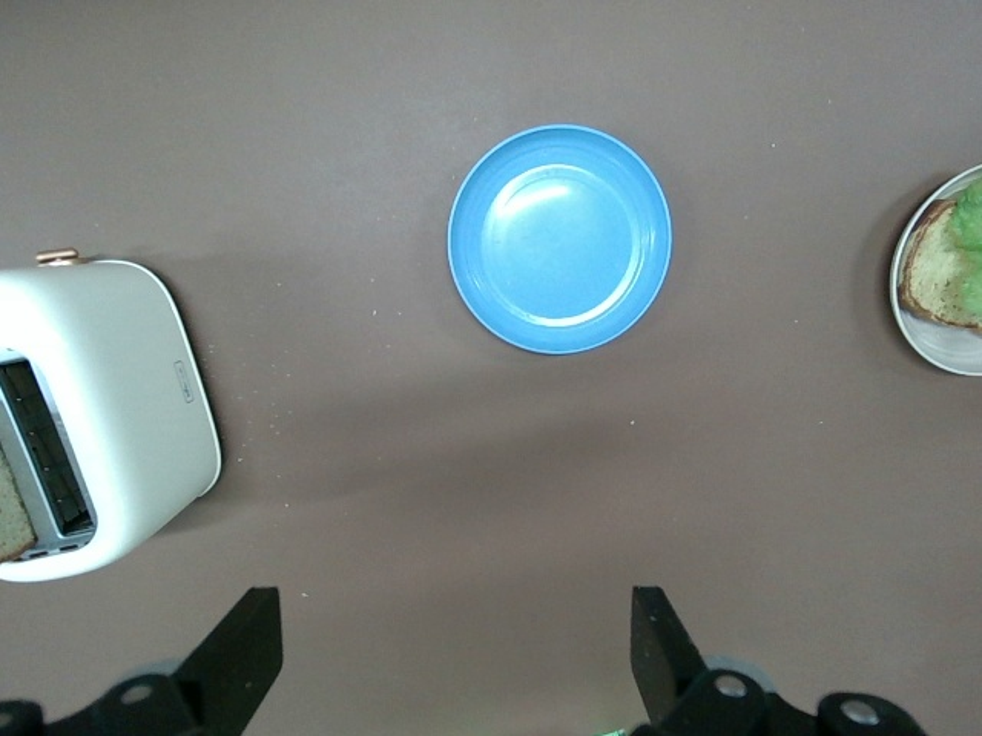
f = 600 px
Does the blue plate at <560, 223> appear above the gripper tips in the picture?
Yes.
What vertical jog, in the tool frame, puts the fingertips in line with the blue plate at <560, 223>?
16.5 centimetres up.
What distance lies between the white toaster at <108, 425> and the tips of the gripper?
36.0 centimetres.
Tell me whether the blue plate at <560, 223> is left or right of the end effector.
Right.
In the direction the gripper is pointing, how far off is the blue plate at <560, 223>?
38.5 centimetres.
